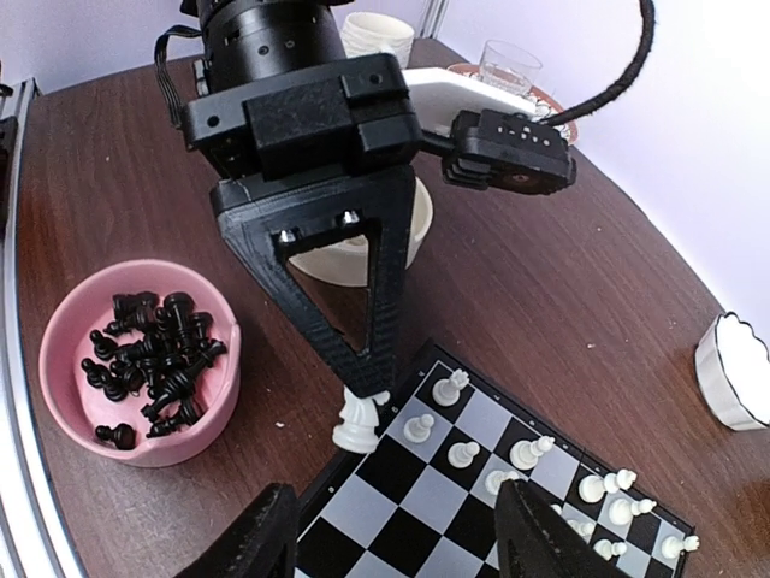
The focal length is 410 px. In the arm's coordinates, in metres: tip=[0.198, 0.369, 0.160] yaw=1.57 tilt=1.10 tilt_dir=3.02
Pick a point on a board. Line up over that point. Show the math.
Board: pixel (394, 512)
Where the gripper would land: (342, 535)
Offset right in the image: about 0.029 m
Offset up in the image: about 0.014 m
Image right, in the arm's axes = (cos(yaw), sin(yaw)) = (cos(1.57), sin(1.57)) = (0.001, 1.000)
Image up, in the arm's axes = (-sin(yaw), cos(yaw)) = (-1.000, 0.001)
Move = offset right * image right + offset up * image up = 0.029 * (0.001, 1.000) + 0.014 * (-1.000, 0.001) = (-0.014, 0.029) m
New position = tip + move = (0.198, 0.369) + (-0.014, 0.029) = (0.184, 0.398) m
Length of the move = sqrt((-0.014)^2 + 0.029^2) = 0.032 m
Lined up already (within 0.02 m)? 0.032 >= 0.02, so no
